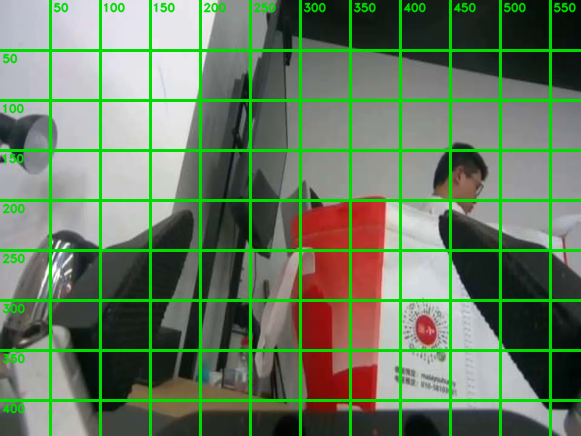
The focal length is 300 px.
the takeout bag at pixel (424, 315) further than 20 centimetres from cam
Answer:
Yep.
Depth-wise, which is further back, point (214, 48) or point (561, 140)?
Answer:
Point (561, 140).
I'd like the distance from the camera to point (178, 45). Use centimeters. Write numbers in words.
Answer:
One hundred four centimetres.
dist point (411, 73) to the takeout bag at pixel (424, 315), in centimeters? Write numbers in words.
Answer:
Three hundred thirty-seven centimetres.
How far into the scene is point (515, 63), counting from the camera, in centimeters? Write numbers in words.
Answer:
Three hundred four centimetres.
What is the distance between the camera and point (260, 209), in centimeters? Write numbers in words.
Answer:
One hundred sixteen centimetres.
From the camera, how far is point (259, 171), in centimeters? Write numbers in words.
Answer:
One hundred seven centimetres.
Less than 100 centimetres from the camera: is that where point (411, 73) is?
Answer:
Nope.
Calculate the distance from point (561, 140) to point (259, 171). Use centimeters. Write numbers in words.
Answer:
Three hundred forty-three centimetres.
